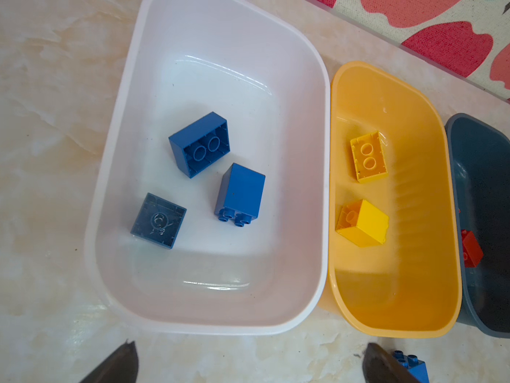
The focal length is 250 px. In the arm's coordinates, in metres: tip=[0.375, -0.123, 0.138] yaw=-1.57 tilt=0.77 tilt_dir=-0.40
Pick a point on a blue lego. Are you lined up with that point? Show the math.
Blue lego: pixel (200, 143)
Where the gripper would land if lowered vertically: (211, 326)
Error right in the image ≈ -0.006 m
Error up in the image ≈ 0.131 m
Image right, in the arm's axes = (cos(yaw), sin(yaw)) = (cos(-1.57), sin(-1.57)) = (0.001, -1.000)
Image up, in the arm's axes = (-sin(yaw), cos(yaw)) = (1.000, 0.001)
Move = error right × image right + error up × image up = -0.006 × (0.001, -1.000) + 0.131 × (1.000, 0.001) = (0.131, 0.006) m
Goal = tip + move = (0.375, -0.123) + (0.131, 0.006) = (0.506, -0.117) m
Distance to move = √(0.131² + 0.006²) = 0.131 m
Lined up (within 0.02 m)? 0.131 ≥ 0.02, so no
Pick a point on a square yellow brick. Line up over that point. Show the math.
Square yellow brick: pixel (363, 223)
Where the gripper would land if lowered vertically: (211, 326)
Error right in the image ≈ 0.162 m
Error up in the image ≈ 0.077 m
Image right, in the arm's axes = (cos(yaw), sin(yaw)) = (cos(-1.57), sin(-1.57)) = (0.001, -1.000)
Image up, in the arm's axes = (-sin(yaw), cos(yaw)) = (1.000, 0.001)
Move = error right × image right + error up × image up = 0.162 × (0.001, -1.000) + 0.077 × (1.000, 0.001) = (0.077, -0.162) m
Goal = tip + move = (0.375, -0.123) + (0.077, -0.162) = (0.452, -0.285) m
Distance to move = √(0.077² + (-0.162)²) = 0.179 m
Lined up before moving (within 0.02 m)? 0.179 ≥ 0.02, so no
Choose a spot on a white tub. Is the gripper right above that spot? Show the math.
White tub: pixel (217, 57)
Where the gripper would land if lowered vertically: (211, 326)
Error right in the image ≈ 0.009 m
Error up in the image ≈ 0.230 m
Image right, in the arm's axes = (cos(yaw), sin(yaw)) = (cos(-1.57), sin(-1.57)) = (0.001, -1.000)
Image up, in the arm's axes = (-sin(yaw), cos(yaw)) = (1.000, 0.001)
Move = error right × image right + error up × image up = 0.009 × (0.001, -1.000) + 0.230 × (1.000, 0.001) = (0.230, -0.009) m
Goal = tip + move = (0.375, -0.123) + (0.230, -0.009) = (0.605, -0.132) m
Distance to move = √(0.230² + (-0.009)²) = 0.230 m
Lined up (within 0.02 m)? 0.230 ≥ 0.02, so no
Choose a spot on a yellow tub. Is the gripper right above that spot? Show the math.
Yellow tub: pixel (394, 284)
Where the gripper would land if lowered vertically: (211, 326)
Error right in the image ≈ 0.236 m
Error up in the image ≈ 0.018 m
Image right, in the arm's axes = (cos(yaw), sin(yaw)) = (cos(-1.57), sin(-1.57)) = (0.001, -1.000)
Image up, in the arm's axes = (-sin(yaw), cos(yaw)) = (1.000, 0.001)
Move = error right × image right + error up × image up = 0.236 × (0.001, -1.000) + 0.018 × (1.000, 0.001) = (0.018, -0.236) m
Goal = tip + move = (0.375, -0.123) + (0.018, -0.236) = (0.393, -0.359) m
Distance to move = √(0.018² + (-0.236)²) = 0.237 m
Lined up (within 0.02 m)? 0.237 ≥ 0.02, so no
